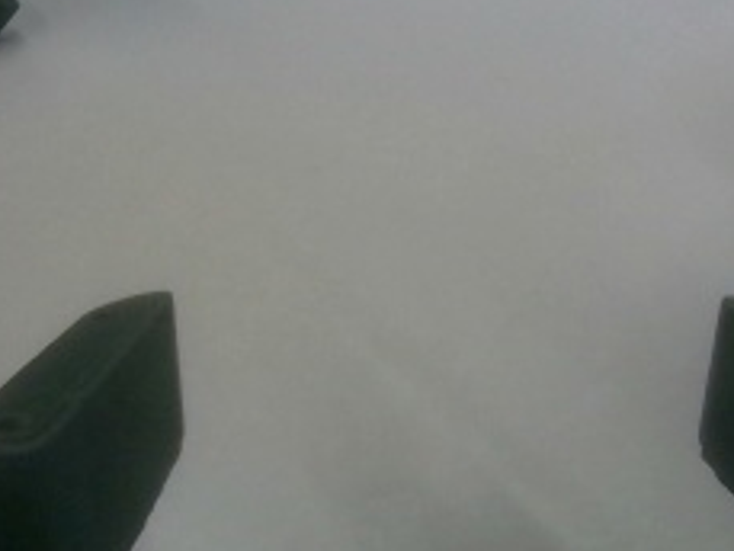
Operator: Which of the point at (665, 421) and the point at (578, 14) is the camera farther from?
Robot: point at (578, 14)
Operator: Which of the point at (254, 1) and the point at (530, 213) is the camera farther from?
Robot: point at (254, 1)
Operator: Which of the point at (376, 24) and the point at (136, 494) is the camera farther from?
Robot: point at (376, 24)
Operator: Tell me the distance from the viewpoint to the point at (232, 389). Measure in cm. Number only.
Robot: 17.0
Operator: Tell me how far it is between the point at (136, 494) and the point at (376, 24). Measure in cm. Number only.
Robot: 24.1
